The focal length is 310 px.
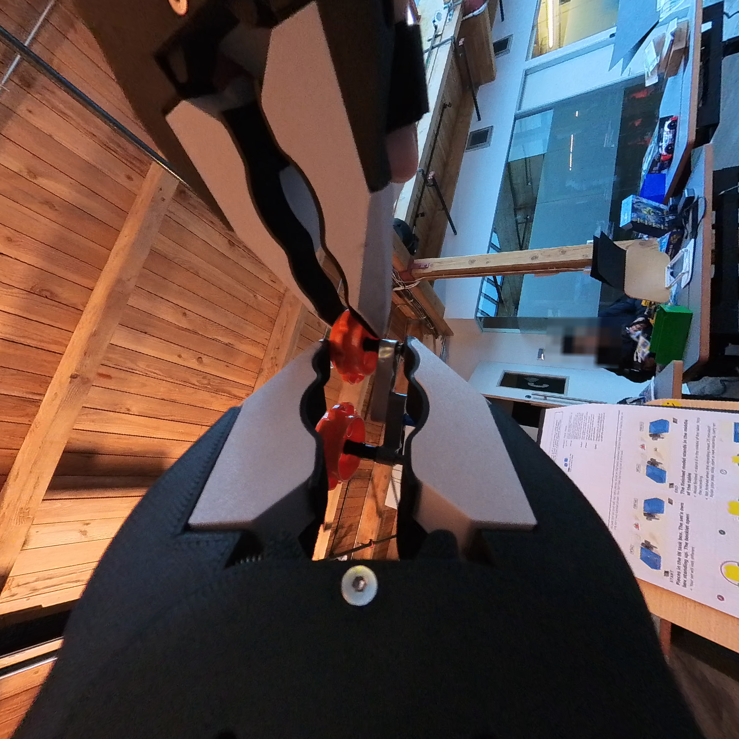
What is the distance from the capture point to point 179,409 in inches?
87.79

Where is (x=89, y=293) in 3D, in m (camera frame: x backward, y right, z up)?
(-1.751, -1.581, 0.427)

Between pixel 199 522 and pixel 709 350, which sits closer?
pixel 199 522

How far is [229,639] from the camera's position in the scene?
0.045m

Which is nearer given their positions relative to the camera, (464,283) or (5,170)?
(5,170)

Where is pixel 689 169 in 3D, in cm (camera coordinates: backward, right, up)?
(-182.8, 188.9, 118.1)

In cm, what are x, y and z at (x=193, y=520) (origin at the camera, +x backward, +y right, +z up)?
(-6.4, -3.6, -3.1)

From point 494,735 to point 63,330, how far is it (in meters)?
2.360

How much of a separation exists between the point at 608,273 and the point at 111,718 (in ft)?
7.418

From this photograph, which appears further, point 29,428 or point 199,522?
point 29,428

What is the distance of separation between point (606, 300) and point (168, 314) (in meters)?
4.593

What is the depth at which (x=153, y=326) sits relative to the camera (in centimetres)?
203.5

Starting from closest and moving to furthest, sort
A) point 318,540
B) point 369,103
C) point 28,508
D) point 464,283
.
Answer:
point 369,103
point 28,508
point 318,540
point 464,283

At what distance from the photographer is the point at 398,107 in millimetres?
91

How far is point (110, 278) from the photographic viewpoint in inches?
65.81

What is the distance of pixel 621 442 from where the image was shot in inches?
22.24

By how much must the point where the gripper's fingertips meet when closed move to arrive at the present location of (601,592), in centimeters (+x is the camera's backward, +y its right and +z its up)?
(10.0, 4.0, -5.2)

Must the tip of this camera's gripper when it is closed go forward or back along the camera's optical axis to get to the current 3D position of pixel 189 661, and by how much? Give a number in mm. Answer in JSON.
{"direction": "back", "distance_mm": 110}

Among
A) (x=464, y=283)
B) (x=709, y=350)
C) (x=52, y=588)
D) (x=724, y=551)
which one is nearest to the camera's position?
(x=724, y=551)

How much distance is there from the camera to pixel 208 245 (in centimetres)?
227.7

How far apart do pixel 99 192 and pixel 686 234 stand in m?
3.297

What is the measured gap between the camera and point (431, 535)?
0.061 meters

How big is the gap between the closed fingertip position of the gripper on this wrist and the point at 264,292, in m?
2.816

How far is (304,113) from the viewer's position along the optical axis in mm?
84

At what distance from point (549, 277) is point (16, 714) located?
590.8 centimetres

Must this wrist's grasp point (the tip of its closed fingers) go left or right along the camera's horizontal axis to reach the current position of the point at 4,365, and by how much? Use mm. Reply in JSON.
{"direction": "left", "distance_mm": 1788}
